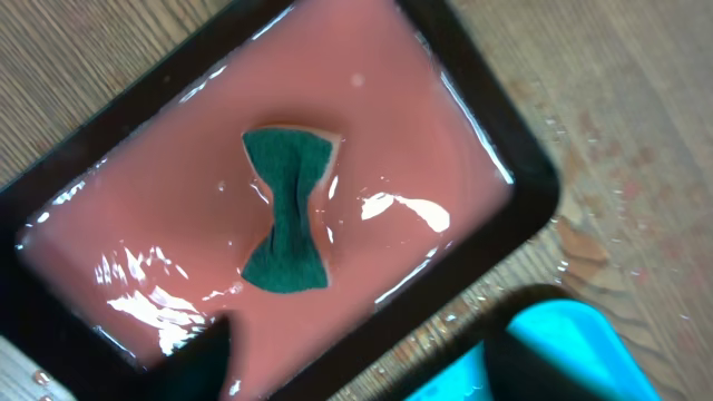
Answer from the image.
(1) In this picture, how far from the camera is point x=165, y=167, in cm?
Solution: 20.3 cm
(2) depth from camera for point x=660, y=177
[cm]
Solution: 24.9 cm
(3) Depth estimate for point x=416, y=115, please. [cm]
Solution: 21.5 cm
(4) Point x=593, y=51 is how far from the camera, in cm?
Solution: 22.8 cm
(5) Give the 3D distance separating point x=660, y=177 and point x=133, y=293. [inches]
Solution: 13.9 in
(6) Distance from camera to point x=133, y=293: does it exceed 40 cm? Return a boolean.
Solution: false
